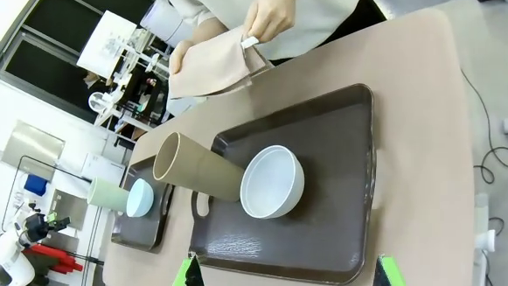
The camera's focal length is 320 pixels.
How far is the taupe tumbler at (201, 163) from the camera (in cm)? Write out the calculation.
Actual span ~ 7.2 cm
Edge pixels: (193, 190), (206, 148)
Apparent span = sqrt((206 - 193)**2 + (190 - 148)**2) = 44 px
Distance from the camera = focal length * actual span / apparent span = 320 * 7.2 / 44 = 52.4 cm
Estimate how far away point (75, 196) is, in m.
3.677
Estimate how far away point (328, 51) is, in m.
0.569
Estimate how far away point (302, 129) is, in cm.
53.9
